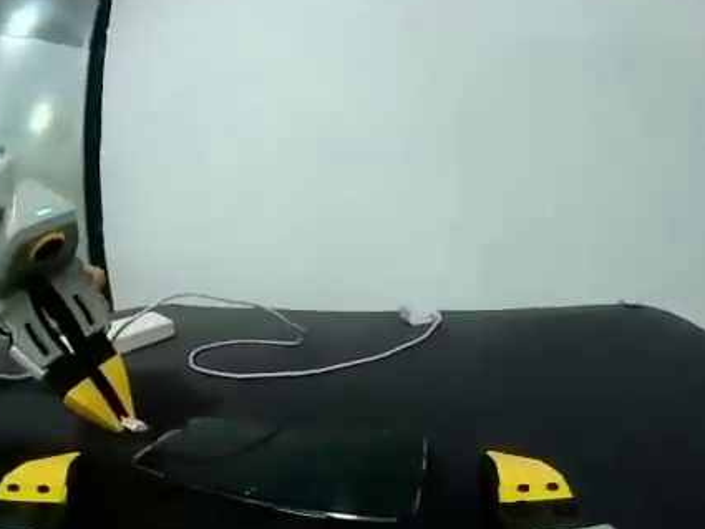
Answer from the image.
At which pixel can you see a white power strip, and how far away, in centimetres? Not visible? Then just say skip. (138, 330), 42.5 cm
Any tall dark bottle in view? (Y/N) N.
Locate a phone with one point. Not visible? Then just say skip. (291, 468)
